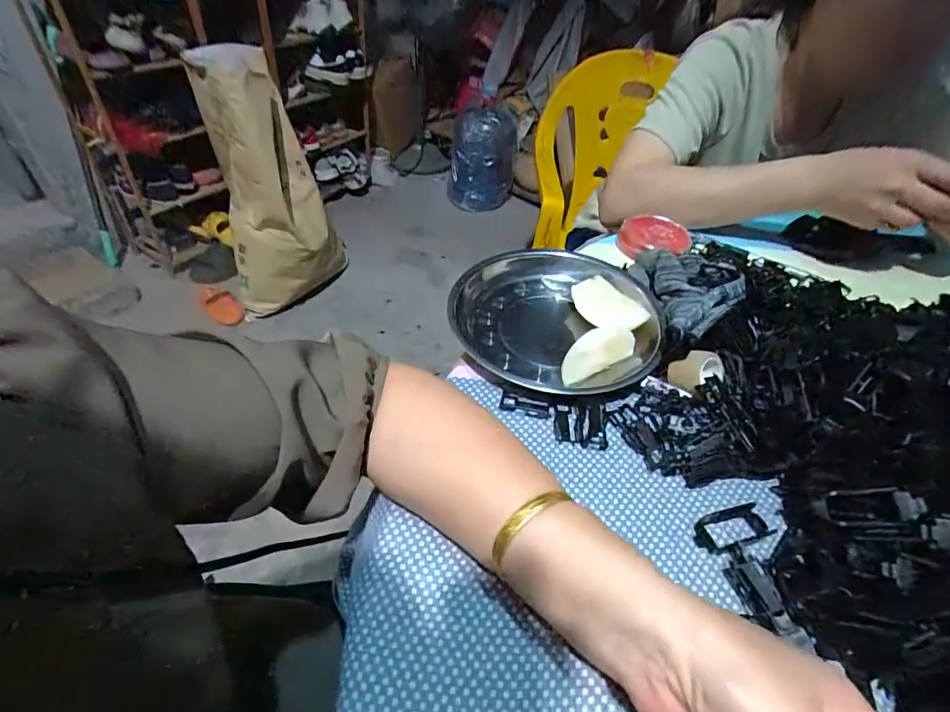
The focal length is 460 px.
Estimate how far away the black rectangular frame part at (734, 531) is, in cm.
30.1
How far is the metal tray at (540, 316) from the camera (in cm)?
40.5
